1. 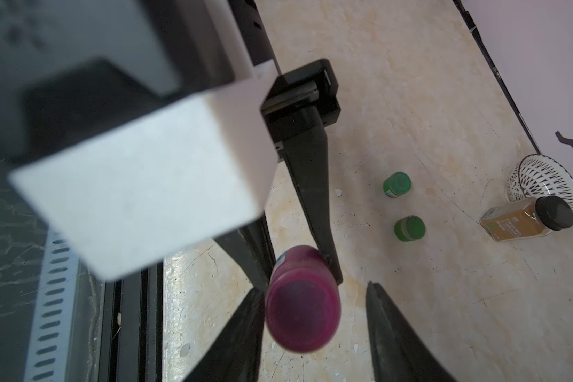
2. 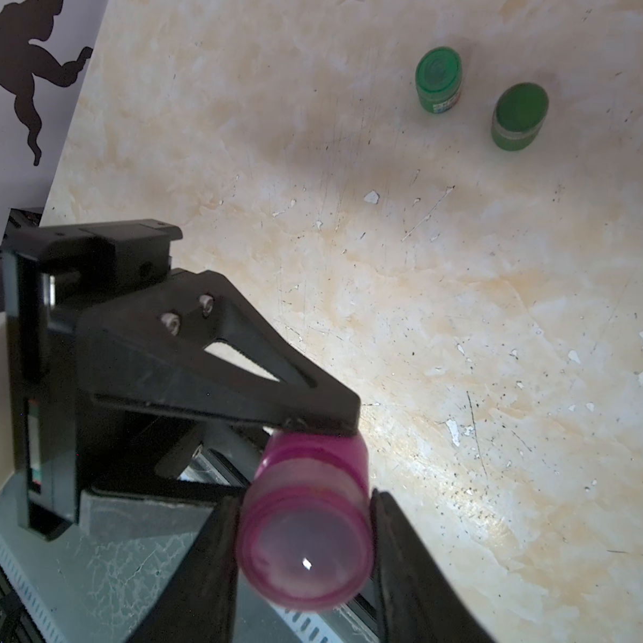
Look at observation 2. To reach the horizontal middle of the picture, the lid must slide left.
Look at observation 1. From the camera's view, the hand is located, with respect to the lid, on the left.
